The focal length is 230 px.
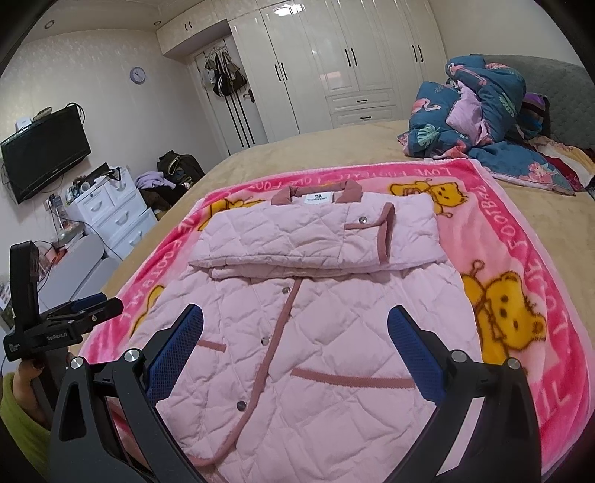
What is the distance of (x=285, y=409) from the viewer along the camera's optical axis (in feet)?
0.657

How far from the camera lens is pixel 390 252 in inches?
13.38

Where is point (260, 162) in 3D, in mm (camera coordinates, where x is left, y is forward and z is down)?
(197, 1225, -466)

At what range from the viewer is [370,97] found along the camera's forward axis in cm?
207.8

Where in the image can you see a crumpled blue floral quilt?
[480, 123]

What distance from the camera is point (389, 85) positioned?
193.5 centimetres

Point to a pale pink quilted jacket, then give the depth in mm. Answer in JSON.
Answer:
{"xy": [316, 334], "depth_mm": 280}

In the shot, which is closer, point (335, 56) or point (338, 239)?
point (338, 239)

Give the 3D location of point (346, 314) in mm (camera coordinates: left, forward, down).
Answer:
(-69, 294, 95)

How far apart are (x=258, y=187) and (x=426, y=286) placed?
0.660 m

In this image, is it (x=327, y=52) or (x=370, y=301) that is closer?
(x=370, y=301)

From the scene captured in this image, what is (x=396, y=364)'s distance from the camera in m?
0.211

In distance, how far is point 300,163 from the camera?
101.1cm

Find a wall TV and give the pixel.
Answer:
(45, 156)

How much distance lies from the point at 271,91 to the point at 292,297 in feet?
8.547

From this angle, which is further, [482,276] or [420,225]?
[420,225]

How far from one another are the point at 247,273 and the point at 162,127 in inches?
104.39

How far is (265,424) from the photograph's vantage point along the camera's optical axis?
0.188 meters

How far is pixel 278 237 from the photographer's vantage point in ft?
1.353

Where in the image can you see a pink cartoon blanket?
(521, 230)

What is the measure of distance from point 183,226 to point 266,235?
0.416 meters
